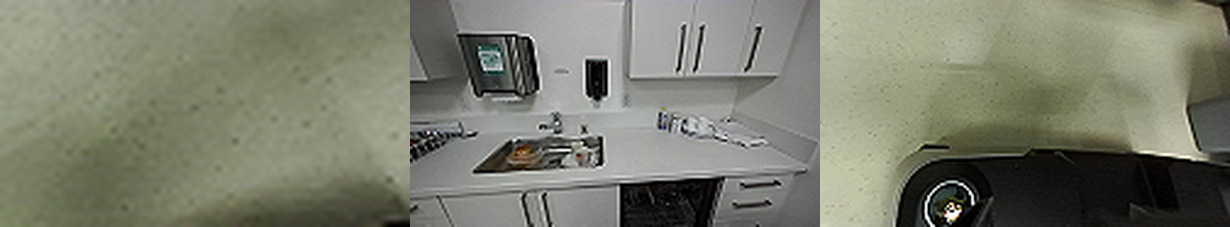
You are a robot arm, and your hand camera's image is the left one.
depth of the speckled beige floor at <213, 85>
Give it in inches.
About 25.2 in.
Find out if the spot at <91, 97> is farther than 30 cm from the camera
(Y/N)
Y.
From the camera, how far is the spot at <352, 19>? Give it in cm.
About 59.8 cm.
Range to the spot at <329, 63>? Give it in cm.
About 60.1 cm.
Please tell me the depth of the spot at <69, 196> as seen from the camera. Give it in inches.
About 27.0 in.
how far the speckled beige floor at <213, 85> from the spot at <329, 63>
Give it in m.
About 0.135 m.
